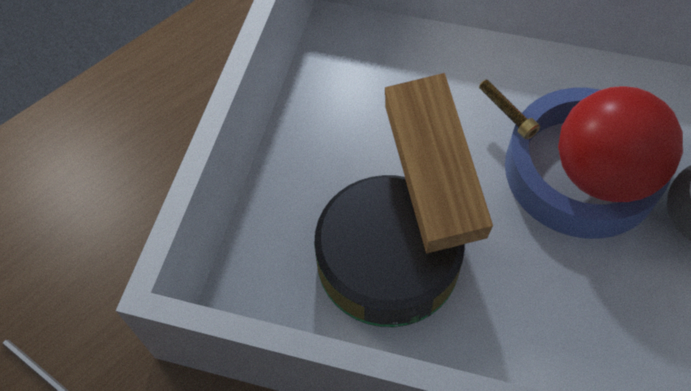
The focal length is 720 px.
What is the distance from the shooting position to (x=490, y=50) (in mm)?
516

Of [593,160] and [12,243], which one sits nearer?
[593,160]

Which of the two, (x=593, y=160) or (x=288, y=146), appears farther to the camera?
(x=288, y=146)

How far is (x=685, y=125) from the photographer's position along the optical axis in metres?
0.480

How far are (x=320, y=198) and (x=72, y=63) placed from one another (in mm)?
1387

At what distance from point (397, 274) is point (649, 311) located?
0.150 meters

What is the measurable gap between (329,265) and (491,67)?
0.203m

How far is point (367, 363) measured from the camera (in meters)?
0.332

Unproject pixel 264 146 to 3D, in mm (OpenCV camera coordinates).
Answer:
(-54, -33, 480)

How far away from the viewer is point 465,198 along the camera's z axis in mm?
382

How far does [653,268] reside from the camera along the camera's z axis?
0.430 m

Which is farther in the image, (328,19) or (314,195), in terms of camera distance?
(328,19)

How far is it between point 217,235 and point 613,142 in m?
0.231

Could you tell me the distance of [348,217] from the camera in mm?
412

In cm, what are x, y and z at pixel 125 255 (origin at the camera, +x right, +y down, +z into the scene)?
(-13.5, 3.7, 44.6)

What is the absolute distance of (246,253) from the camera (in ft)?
1.447

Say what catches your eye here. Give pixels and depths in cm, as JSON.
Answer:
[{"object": "can", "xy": [381, 256], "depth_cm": 40.0}, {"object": "bolt", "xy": [510, 111], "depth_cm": 44.9}, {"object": "block", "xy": [437, 163], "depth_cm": 38.9}]

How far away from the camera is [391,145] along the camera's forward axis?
478 millimetres
